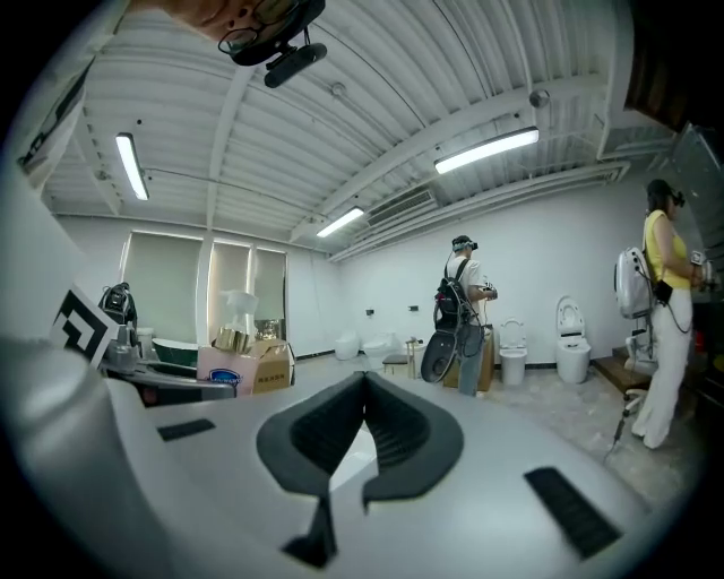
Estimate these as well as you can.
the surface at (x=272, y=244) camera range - 3.70 m.
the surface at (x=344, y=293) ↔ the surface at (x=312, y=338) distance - 1.49 m.
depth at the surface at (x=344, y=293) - 4.76 m.
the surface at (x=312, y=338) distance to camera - 4.12 m.
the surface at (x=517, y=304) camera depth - 2.02 m.
